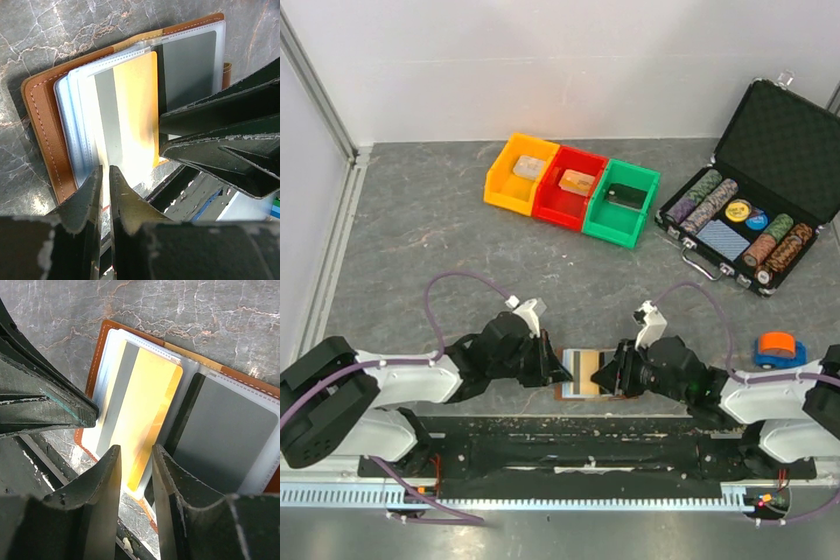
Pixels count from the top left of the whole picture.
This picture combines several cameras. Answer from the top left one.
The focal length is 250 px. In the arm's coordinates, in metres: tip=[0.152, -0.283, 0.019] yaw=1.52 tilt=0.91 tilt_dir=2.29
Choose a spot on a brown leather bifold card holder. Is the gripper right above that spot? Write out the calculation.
Brown leather bifold card holder: pixel (43, 137)
Where the gripper would land: (91, 165)
Gap right in the image ≈ -0.034 m
Gap up in the image ≈ 0.026 m
Image right, in the arm's axes = (cos(yaw), sin(yaw)) = (cos(1.52), sin(1.52)) = (0.051, 0.999)
Image up, in the arm's axes = (-sin(yaw), cos(yaw)) = (-0.999, 0.051)
Move = gap right * image right + gap up * image up = -0.034 * (0.051, 0.999) + 0.026 * (-0.999, 0.051) = (-0.028, -0.033) m
Goal = tip + move = (0.152, -0.283) + (-0.028, -0.033) = (0.124, -0.316) m
Length of the move = sqrt((-0.028)^2 + (-0.033)^2) = 0.043 m
Lined up (within 0.02 m)? 0.043 >= 0.02, so no
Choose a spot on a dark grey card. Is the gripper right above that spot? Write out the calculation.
Dark grey card: pixel (190, 64)
Where the gripper would land: (91, 165)
Gap right in the image ≈ 0.076 m
Gap up in the image ≈ 0.061 m
Image right, in the arm's axes = (cos(yaw), sin(yaw)) = (cos(1.52), sin(1.52)) = (0.051, 0.999)
Image up, in the arm's axes = (-sin(yaw), cos(yaw)) = (-0.999, 0.051)
Move = gap right * image right + gap up * image up = 0.076 * (0.051, 0.999) + 0.061 * (-0.999, 0.051) = (-0.057, 0.079) m
Goal = tip + move = (0.152, -0.283) + (-0.057, 0.079) = (0.095, -0.204) m
Length of the move = sqrt((-0.057)^2 + 0.079^2) = 0.097 m
Lined up (within 0.02 m)? 0.097 >= 0.02, so no
